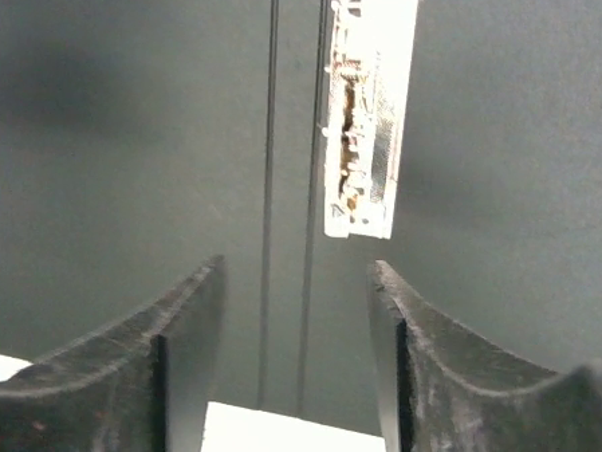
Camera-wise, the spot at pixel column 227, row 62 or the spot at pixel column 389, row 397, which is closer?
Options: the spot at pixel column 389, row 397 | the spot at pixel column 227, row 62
the spot at pixel column 389, row 397
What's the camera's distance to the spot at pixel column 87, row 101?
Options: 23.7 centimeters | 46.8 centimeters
23.7 centimeters
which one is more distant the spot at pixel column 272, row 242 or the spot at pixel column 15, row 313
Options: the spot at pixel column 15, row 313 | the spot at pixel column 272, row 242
the spot at pixel column 15, row 313
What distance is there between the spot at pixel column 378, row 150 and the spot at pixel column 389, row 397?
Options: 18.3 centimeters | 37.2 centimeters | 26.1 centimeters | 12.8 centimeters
12.8 centimeters
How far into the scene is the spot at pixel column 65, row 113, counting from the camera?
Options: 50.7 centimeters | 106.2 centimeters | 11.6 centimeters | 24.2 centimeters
24.2 centimeters
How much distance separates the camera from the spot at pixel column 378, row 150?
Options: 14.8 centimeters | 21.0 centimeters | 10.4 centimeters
21.0 centimeters
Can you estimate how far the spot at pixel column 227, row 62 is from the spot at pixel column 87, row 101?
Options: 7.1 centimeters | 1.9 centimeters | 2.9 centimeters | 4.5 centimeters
7.1 centimeters
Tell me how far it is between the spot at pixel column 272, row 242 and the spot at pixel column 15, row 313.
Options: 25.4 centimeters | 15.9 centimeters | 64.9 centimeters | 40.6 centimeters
15.9 centimeters
